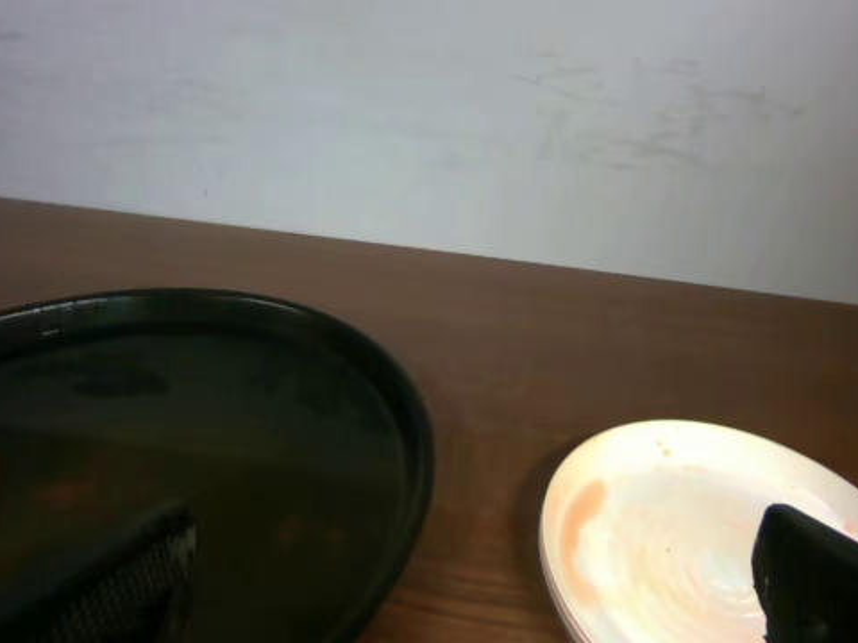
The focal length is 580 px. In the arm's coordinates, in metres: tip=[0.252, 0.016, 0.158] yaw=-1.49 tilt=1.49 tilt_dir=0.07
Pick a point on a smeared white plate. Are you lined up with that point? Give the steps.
Smeared white plate: pixel (664, 490)
Going straight down, the gripper lands: below the image
Error right in the image ≈ 0.124 m
Error up in the image ≈ 0.183 m
Image right, in the arm's axes = (cos(yaw), sin(yaw)) = (cos(-1.49), sin(-1.49)) = (0.081, -0.997)
Image up, in the arm's axes = (-sin(yaw), cos(yaw)) = (0.997, 0.081)
Move = error right × image right + error up × image up = 0.124 × (0.081, -0.997) + 0.183 × (0.997, 0.081) = (0.192, -0.109) m
Target = tip + move = (0.252, 0.016) + (0.192, -0.109) = (0.444, -0.093) m
Distance to move = √(0.192² + (-0.109)²) = 0.221 m
Lined up (within 0.02 m)? 0.221 ≥ 0.02, so no
